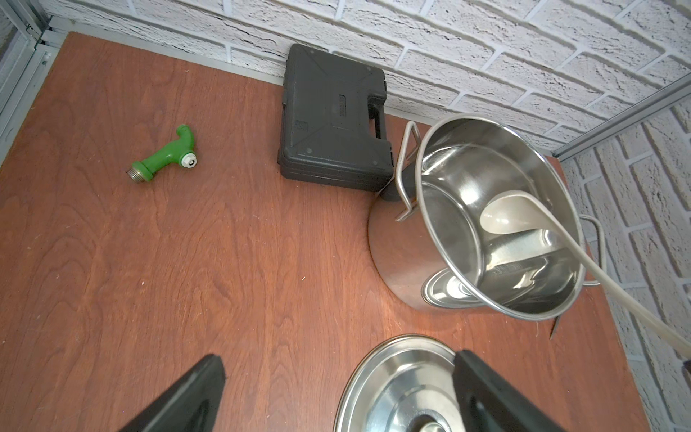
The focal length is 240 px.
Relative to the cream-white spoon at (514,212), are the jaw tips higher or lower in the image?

lower

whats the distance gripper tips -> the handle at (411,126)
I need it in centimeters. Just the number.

26.9

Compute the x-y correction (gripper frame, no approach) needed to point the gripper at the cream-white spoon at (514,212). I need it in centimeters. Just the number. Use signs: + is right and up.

[+24.9, -5.5]

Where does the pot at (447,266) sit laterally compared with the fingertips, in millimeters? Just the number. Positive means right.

+111

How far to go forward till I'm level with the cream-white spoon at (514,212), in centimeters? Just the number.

25.2

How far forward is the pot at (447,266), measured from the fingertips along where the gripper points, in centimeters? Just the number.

14.2

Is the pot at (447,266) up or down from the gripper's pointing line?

down

